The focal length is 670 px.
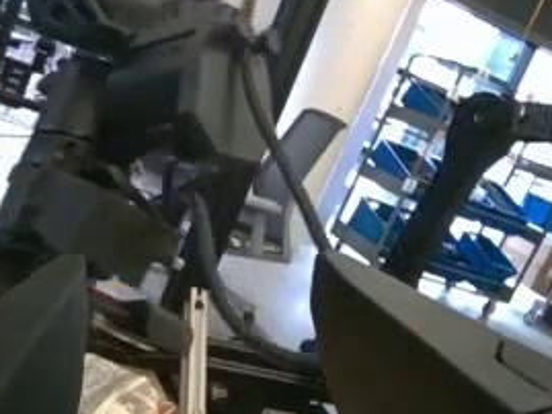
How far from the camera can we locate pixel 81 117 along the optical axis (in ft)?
1.107

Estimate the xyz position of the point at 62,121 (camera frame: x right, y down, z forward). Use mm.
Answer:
(-113, -45, 337)

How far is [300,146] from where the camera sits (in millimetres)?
3121

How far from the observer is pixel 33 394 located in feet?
0.227

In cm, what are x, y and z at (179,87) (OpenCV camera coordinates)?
(-4.6, -5.7, 31.3)

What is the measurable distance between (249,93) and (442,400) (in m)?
0.278

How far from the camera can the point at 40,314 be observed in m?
0.078

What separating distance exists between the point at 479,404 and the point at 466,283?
528.1cm

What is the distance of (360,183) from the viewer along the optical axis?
493.6 cm

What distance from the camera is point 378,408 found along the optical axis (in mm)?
89

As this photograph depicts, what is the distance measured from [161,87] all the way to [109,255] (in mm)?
85

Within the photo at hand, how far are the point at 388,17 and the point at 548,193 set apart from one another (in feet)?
5.714

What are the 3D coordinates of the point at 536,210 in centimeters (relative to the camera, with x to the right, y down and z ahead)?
(180.0, 1.0, 511.9)

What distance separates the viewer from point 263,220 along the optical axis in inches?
119.76

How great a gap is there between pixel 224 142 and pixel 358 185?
4.651 metres

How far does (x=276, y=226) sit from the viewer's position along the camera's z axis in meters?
3.067

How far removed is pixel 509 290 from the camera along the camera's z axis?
5.141 metres
